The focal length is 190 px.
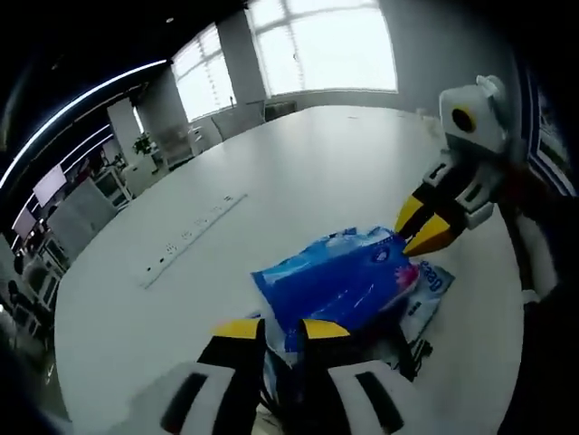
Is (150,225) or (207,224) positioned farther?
(150,225)

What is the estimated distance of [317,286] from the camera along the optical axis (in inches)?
5.22

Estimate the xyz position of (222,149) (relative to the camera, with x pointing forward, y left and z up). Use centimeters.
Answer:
(83.7, 31.7, 39.3)

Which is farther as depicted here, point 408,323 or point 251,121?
point 251,121

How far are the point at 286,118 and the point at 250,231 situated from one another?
116.8 centimetres

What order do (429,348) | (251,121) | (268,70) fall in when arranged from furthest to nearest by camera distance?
(268,70) > (251,121) > (429,348)

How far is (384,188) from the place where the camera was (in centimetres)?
34.1

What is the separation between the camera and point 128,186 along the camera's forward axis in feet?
5.440

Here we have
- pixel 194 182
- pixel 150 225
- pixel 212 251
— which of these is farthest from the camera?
pixel 194 182

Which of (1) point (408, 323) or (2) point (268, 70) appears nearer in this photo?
(1) point (408, 323)

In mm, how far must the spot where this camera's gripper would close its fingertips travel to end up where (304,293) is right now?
17

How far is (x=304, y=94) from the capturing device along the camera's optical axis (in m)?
2.003

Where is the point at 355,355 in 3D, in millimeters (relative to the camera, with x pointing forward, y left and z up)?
(63, -28, -51)

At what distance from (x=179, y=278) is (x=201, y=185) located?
35.4 cm

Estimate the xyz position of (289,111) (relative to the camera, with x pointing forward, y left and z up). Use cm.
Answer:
(207.6, -2.2, 147.5)

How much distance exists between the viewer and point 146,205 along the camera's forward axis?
557 millimetres

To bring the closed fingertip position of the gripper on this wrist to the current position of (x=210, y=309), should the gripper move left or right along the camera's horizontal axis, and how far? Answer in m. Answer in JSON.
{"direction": "left", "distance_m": 0.096}

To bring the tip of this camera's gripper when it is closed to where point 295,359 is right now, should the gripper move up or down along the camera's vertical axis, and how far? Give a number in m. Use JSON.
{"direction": "down", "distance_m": 0.066}

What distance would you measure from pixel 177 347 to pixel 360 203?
1.175 ft

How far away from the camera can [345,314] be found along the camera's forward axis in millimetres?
123

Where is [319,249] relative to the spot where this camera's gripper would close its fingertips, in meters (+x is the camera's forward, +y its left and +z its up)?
(0.031, -0.029, 0.034)

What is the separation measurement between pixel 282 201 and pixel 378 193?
0.187 meters

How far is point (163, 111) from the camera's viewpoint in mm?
3355

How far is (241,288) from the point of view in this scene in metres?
0.236

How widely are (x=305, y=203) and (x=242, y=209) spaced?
0.125 m

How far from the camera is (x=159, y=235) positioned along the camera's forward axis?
0.378 meters

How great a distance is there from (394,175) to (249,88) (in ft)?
9.276
